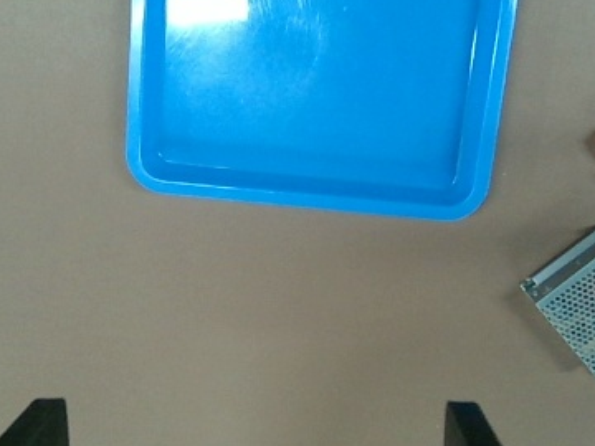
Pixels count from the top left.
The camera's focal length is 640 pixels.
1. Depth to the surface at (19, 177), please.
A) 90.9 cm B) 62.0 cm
B) 62.0 cm
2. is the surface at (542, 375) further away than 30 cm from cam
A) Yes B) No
A) Yes
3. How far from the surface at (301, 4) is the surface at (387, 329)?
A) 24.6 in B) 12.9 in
B) 12.9 in
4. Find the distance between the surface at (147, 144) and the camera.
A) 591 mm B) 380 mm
A) 591 mm
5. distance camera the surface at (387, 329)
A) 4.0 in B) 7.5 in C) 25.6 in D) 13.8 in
C) 25.6 in
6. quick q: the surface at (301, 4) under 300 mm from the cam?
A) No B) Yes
A) No
